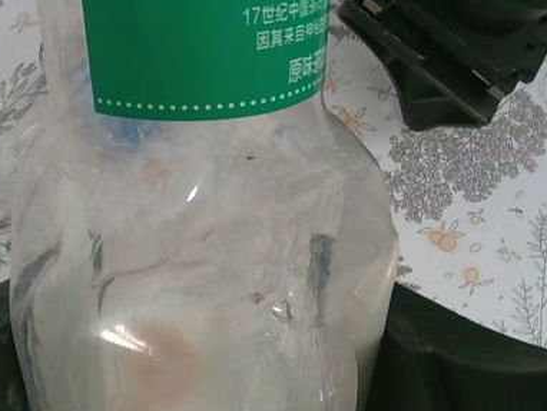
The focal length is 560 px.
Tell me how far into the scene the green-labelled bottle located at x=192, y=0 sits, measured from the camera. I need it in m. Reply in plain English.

The green-labelled bottle located at x=192, y=0 has a depth from the camera of 0.073 meters.

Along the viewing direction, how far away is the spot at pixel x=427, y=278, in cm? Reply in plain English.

The range from the camera to the spot at pixel x=427, y=278 is 36.9 centimeters.

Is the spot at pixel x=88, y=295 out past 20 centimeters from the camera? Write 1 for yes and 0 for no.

0

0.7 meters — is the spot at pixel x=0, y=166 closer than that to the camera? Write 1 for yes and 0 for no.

1

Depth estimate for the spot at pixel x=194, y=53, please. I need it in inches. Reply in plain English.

The camera is separated from the spot at pixel x=194, y=53 by 3.0 inches.

